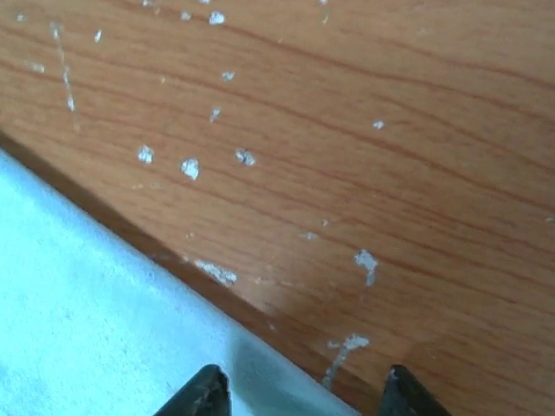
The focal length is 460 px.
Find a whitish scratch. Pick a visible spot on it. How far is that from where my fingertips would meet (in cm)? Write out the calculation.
Where the fingertips would meet: pixel (304, 382), depth ≈ 9.6 cm
Whitish scratch: pixel (224, 276), depth ≈ 10.5 cm
Ahead = object depth - fingertip depth = 10.5 - 9.6 = 0.9 cm
Right of the fingertips ≈ -1.8 cm
Down from the fingertips ≈ -2.2 cm
Straight-line distance = √(ahead² + right² + down²) = √(0.9² + (-1.8)² + (-2.2)²) = 3.0 cm
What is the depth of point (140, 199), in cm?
10.9
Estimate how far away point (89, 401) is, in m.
0.117
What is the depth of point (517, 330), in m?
0.090
